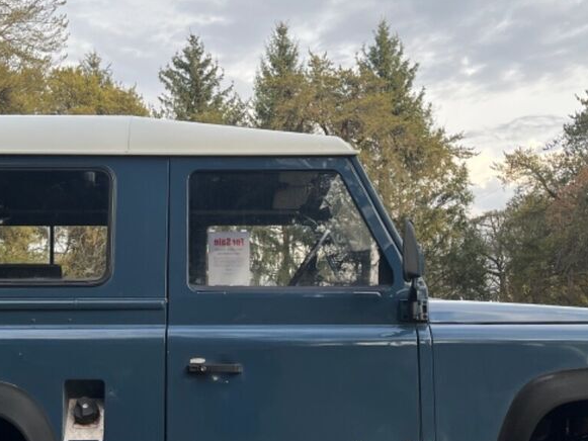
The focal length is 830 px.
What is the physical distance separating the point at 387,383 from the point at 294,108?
27.5 m

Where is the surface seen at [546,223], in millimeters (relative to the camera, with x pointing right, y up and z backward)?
(10111, -125, -34235)

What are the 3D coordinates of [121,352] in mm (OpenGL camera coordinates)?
(-710, -544, -3380)

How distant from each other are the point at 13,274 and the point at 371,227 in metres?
1.56

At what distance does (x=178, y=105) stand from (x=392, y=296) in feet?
118

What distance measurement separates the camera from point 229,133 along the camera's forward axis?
3.66 meters

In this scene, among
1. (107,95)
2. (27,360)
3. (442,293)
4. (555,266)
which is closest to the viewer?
(27,360)

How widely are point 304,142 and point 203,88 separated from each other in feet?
121

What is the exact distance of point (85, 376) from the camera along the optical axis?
335cm

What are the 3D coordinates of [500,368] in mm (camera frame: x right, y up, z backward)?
(848, -613, -3466)

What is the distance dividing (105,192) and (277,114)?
27462 millimetres

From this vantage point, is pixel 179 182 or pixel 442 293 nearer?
pixel 179 182

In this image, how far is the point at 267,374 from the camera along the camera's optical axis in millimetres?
3401

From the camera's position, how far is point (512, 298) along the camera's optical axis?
3884 cm

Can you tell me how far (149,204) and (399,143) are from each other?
3013 centimetres

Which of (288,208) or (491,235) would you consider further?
(491,235)

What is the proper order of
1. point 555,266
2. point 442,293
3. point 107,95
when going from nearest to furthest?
point 107,95 < point 555,266 < point 442,293

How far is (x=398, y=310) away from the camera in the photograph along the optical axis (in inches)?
139

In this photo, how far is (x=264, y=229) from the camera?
12.0 feet

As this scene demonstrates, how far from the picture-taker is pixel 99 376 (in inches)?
132

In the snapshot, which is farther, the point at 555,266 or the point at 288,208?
the point at 555,266

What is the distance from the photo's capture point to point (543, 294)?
126ft

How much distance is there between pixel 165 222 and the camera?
356cm
